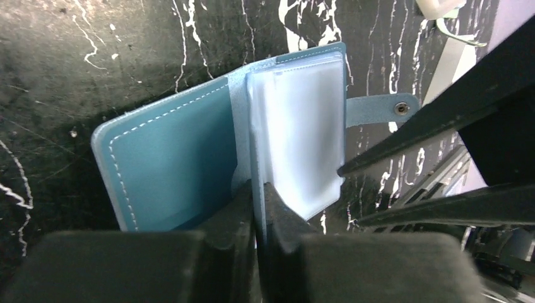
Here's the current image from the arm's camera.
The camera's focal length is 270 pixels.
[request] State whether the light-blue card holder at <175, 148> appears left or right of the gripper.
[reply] Left
